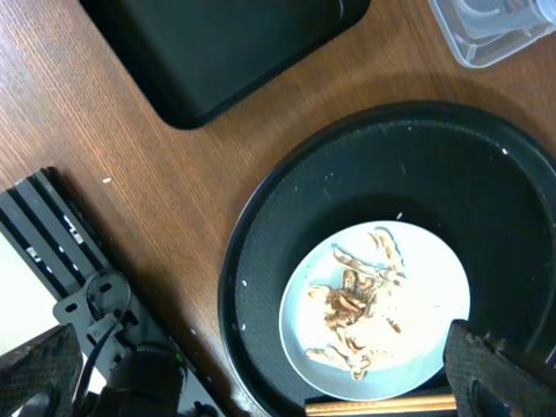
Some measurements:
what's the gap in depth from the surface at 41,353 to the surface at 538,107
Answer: Along the optical axis, the surface at 538,107 is offset behind the surface at 41,353 by 28.4 centimeters.
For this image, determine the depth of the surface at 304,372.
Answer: The surface at 304,372 has a depth from the camera of 37.4 centimeters.
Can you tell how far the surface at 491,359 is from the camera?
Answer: From the lens, the surface at 491,359 is about 7.7 centimeters away.
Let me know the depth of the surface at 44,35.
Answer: Seen from the camera, the surface at 44,35 lies at a depth of 29.6 centimeters.
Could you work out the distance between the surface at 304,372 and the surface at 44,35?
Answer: The direct distance between the surface at 304,372 and the surface at 44,35 works out to 38.0 centimeters.
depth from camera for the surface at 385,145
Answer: The z-distance from the camera to the surface at 385,145 is 34.6 centimeters.
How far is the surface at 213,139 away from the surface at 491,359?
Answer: Straight-line distance, the surface at 213,139 to the surface at 491,359: 28.6 centimeters.
